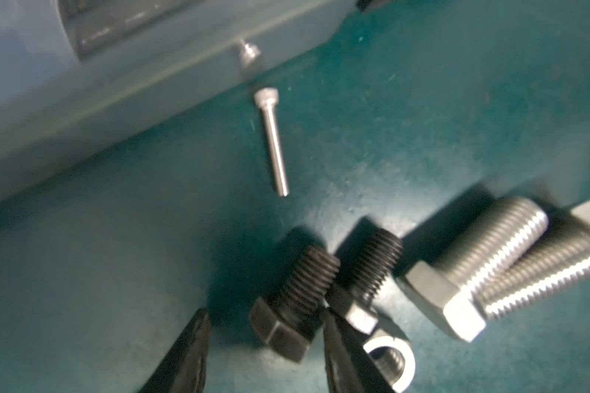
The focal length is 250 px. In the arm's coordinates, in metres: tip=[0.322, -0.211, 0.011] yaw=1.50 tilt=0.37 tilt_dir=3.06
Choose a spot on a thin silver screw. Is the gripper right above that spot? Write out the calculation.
Thin silver screw: at (271, 142)
Going straight down, the gripper lands at: (263, 329)
Gap right in the picture ≈ 0.003 m
Gap up in the picture ≈ 0.065 m
Picture right, in the arm's axes = (cos(yaw), sin(yaw)) = (cos(1.50), sin(1.50)) = (0.071, 0.997)
Picture up, in the arm's axes = (-sin(yaw), cos(yaw)) = (-0.997, 0.071)
Move = gap right × picture right + gap up × picture up = 0.003 × (0.071, 0.997) + 0.065 × (-0.997, 0.071) = (-0.065, 0.008) m
Goal = tip + move = (0.322, -0.211) + (-0.065, 0.008) = (0.257, -0.203) m
Distance to move = √((-0.065)² + 0.008²) = 0.065 m
Lined up (within 0.02 m)? 0.065 ≥ 0.02, so no
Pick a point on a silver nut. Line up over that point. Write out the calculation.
Silver nut: at (391, 362)
Going straight down, the gripper lands at: (263, 329)
Gap right in the picture ≈ 0.049 m
Gap up in the picture ≈ -0.013 m
Picture right, in the arm's axes = (cos(yaw), sin(yaw)) = (cos(1.50), sin(1.50)) = (0.071, 0.997)
Picture up, in the arm's axes = (-sin(yaw), cos(yaw)) = (-0.997, 0.071)
Move = gap right × picture right + gap up × picture up = 0.049 × (0.071, 0.997) + (-0.013) × (-0.997, 0.071) = (0.016, 0.048) m
Goal = tip + move = (0.322, -0.211) + (0.016, 0.048) = (0.338, -0.163) m
Distance to move = √(0.016² + 0.048²) = 0.051 m
Lined up before moving (within 0.02 m)? 0.051 ≥ 0.02, so no
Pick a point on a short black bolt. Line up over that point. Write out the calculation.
Short black bolt: at (287, 307)
Going straight down, the gripper lands at: (263, 329)
Gap right in the picture ≈ 0.008 m
Gap up in the picture ≈ 0.013 m
Picture right, in the arm's axes = (cos(yaw), sin(yaw)) = (cos(1.50), sin(1.50)) = (0.071, 0.997)
Picture up, in the arm's axes = (-sin(yaw), cos(yaw)) = (-0.997, 0.071)
Move = gap right × picture right + gap up × picture up = 0.008 × (0.071, 0.997) + 0.013 × (-0.997, 0.071) = (-0.012, 0.009) m
Goal = tip + move = (0.322, -0.211) + (-0.012, 0.009) = (0.310, -0.202) m
Distance to move = √((-0.012)² + 0.009²) = 0.015 m
Lined up before moving (within 0.02 m)? 0.015 < 0.02, so yes
